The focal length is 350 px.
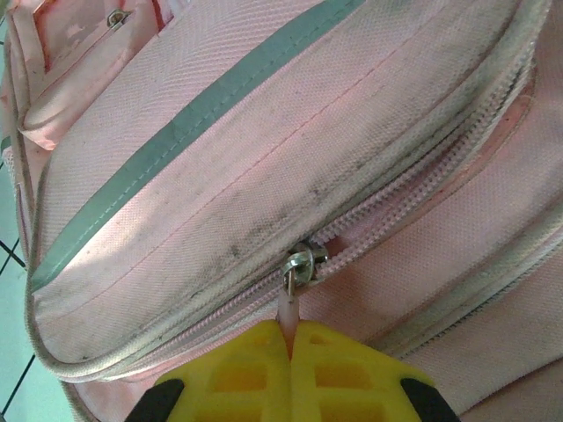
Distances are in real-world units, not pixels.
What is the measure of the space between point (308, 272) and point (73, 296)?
0.342 ft

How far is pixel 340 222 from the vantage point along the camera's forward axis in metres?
0.099

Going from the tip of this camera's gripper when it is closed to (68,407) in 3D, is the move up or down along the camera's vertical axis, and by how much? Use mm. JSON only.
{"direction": "down", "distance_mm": 106}

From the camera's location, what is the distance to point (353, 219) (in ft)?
0.325

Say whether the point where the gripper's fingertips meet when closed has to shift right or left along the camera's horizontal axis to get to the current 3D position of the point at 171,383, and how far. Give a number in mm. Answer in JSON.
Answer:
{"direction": "left", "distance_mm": 22}

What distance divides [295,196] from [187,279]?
4.6 cm

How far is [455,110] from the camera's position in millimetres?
89

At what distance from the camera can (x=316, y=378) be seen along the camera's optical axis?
0.221 feet

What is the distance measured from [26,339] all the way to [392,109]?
336 mm

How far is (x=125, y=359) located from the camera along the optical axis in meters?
0.120

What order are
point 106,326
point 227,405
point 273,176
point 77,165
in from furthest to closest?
point 77,165 → point 106,326 → point 273,176 → point 227,405

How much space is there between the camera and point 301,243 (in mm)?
100

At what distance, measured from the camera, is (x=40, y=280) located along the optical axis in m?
0.153

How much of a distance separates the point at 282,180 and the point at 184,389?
0.206 feet

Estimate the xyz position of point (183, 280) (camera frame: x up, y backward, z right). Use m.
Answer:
(-0.022, -0.115, -0.032)

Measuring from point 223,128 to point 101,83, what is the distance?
0.370 ft

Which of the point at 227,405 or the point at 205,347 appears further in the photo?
the point at 205,347

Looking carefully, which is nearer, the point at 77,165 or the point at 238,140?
the point at 238,140

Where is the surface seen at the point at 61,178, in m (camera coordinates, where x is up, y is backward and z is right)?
(0.019, -0.175, -0.112)

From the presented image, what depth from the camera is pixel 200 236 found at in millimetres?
115

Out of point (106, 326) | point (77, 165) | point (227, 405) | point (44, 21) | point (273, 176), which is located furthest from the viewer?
point (44, 21)

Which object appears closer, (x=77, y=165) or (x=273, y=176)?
(x=273, y=176)

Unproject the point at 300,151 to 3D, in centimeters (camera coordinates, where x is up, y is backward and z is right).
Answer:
(1.9, -10.4, 0.6)

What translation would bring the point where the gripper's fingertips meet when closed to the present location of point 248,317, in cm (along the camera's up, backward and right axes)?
(0.2, -1.7, -1.2)

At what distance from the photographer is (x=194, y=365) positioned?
0.226 ft

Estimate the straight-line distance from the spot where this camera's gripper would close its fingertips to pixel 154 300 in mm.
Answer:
53
